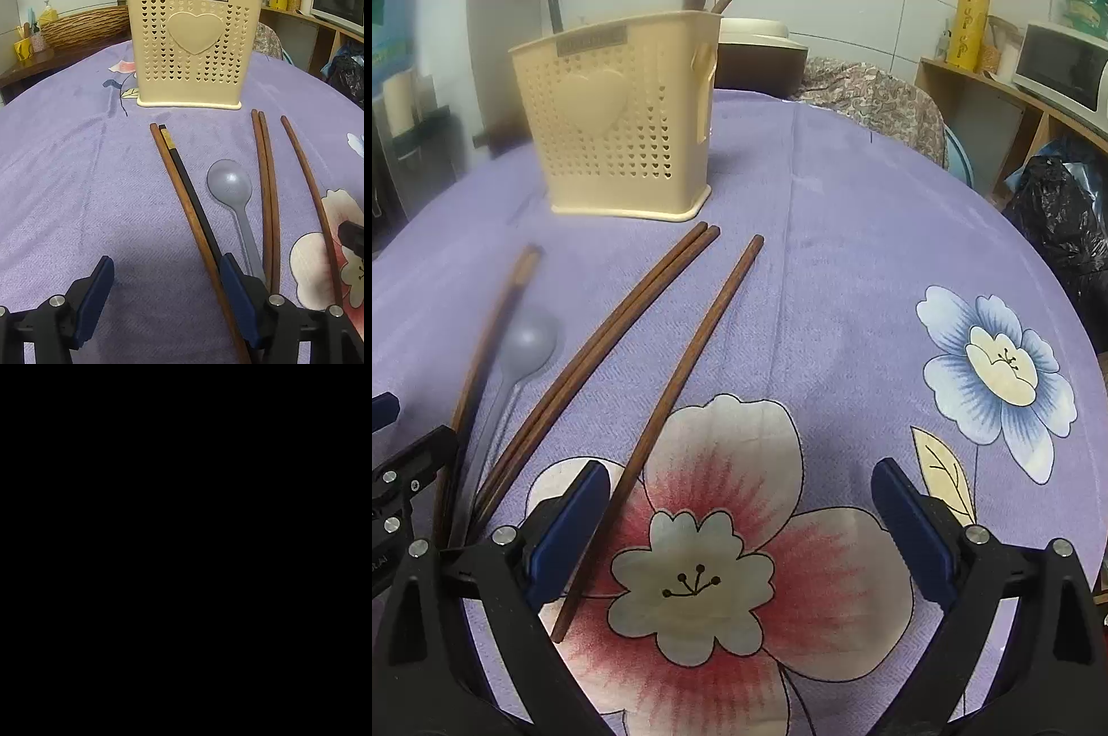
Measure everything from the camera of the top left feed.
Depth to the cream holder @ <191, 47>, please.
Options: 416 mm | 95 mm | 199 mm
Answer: 199 mm
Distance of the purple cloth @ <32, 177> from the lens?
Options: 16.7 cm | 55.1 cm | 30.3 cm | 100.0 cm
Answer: 16.7 cm
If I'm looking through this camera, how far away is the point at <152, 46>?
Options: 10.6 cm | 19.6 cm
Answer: 19.6 cm
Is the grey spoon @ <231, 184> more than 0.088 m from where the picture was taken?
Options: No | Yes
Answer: Yes
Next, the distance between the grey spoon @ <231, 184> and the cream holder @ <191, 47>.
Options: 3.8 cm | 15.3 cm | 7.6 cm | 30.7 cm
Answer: 15.3 cm
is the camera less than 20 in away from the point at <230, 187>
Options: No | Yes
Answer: Yes
